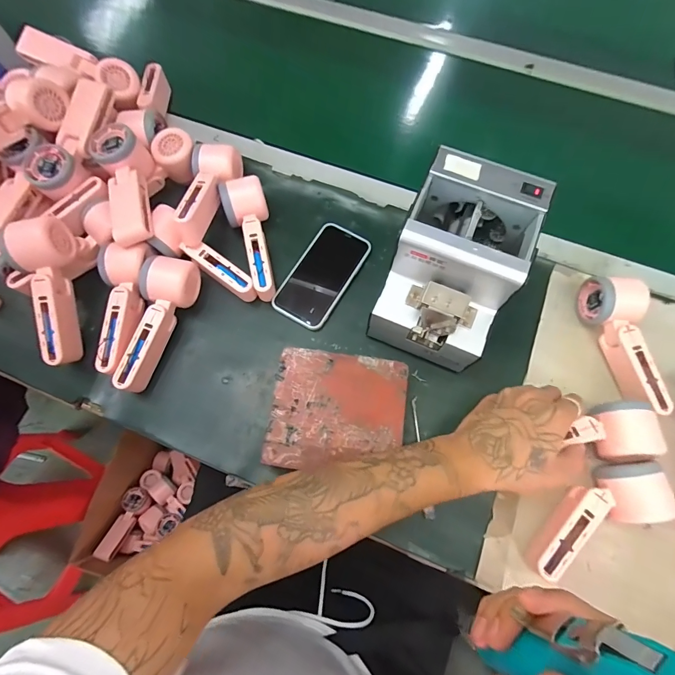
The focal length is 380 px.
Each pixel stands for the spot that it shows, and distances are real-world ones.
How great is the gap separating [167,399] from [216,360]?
0.073 metres

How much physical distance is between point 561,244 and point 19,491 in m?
1.051

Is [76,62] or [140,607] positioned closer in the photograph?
[140,607]

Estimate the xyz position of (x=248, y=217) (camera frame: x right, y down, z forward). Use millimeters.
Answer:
(-114, -155, 485)

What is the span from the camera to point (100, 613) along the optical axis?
0.782 ft

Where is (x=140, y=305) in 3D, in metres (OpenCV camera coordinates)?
(-0.242, -0.040, 0.464)

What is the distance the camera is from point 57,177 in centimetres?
45.2

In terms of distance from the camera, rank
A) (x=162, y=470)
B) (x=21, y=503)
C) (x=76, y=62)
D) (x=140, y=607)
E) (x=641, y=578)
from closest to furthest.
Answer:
1. (x=140, y=607)
2. (x=641, y=578)
3. (x=76, y=62)
4. (x=21, y=503)
5. (x=162, y=470)

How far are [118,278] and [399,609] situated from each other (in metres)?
0.593

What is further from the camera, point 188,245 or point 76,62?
point 76,62

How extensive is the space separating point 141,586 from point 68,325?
1.026 feet

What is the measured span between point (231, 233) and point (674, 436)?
0.618m

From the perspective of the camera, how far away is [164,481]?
971 millimetres

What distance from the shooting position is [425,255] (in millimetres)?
369

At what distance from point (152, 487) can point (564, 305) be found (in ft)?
3.333

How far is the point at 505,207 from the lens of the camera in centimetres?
39.2

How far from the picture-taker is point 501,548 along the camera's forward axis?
0.399 meters

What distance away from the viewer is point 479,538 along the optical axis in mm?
405

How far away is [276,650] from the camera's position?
1.227 ft

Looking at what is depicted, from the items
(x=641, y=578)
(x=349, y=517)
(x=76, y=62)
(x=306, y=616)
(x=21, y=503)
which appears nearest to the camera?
(x=349, y=517)

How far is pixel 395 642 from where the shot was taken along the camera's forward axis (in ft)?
1.771

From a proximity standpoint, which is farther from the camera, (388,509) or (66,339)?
(66,339)

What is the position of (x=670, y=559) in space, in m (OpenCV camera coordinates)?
(0.352, 0.235, 0.399)
